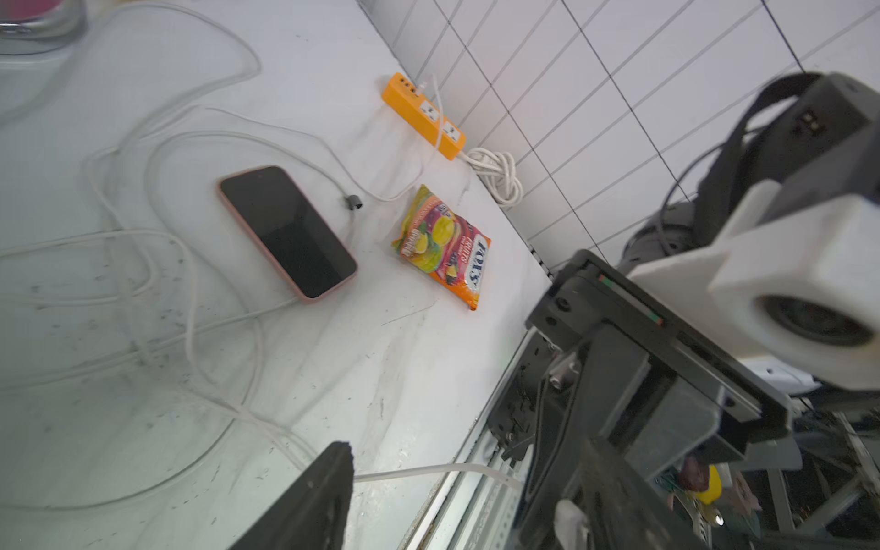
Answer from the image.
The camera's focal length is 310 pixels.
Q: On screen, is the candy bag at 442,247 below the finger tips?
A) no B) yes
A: A) no
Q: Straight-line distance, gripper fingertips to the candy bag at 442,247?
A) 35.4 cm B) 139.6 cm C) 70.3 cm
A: A) 35.4 cm
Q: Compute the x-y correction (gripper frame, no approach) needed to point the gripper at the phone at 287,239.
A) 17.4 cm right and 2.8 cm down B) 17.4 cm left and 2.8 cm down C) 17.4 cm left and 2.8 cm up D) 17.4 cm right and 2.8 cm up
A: B) 17.4 cm left and 2.8 cm down
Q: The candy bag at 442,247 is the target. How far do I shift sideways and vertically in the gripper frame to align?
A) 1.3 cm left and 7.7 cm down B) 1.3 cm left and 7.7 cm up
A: A) 1.3 cm left and 7.7 cm down
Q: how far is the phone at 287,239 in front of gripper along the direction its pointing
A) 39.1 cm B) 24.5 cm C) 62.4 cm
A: B) 24.5 cm
